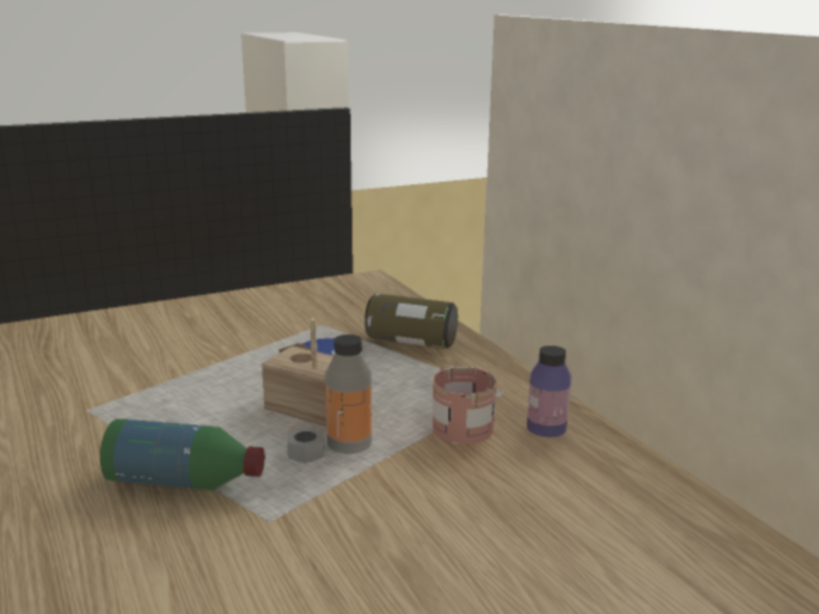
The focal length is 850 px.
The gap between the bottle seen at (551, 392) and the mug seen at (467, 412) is 0.04 metres.
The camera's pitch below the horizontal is 20°.
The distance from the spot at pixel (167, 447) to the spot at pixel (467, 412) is 0.32 metres.
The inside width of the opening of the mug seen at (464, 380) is 0.07 metres.
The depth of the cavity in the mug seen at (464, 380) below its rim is 0.06 metres.
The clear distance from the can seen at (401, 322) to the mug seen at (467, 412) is 0.14 metres.
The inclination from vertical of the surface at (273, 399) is 0°.
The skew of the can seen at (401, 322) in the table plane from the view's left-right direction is 18°.
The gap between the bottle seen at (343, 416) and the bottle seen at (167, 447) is 0.09 metres.
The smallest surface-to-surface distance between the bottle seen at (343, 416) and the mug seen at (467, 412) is 0.07 metres.
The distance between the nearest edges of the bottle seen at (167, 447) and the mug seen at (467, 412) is 0.20 metres.
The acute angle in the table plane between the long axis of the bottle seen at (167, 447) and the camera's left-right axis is 8°.
